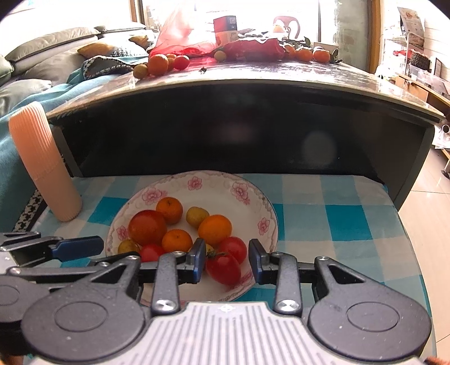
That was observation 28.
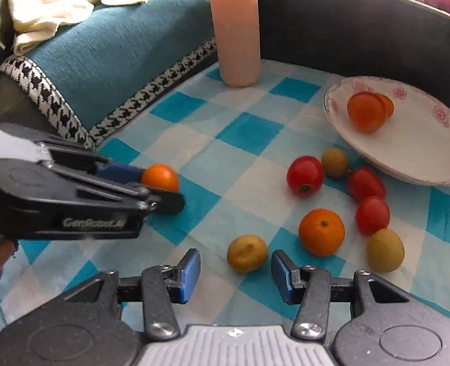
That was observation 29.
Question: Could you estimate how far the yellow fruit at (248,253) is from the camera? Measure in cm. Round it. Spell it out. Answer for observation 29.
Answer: fifteen centimetres

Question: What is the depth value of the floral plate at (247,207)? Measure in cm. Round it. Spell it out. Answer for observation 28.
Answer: twenty-four centimetres

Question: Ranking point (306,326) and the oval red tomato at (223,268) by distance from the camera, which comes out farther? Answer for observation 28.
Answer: the oval red tomato at (223,268)

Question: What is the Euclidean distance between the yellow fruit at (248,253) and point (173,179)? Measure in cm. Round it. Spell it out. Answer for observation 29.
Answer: eight centimetres

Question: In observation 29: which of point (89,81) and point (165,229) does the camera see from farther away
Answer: point (89,81)

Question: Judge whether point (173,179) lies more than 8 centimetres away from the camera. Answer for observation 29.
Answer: yes

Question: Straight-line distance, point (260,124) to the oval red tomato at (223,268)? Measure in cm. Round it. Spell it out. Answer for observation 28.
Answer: eighteen centimetres

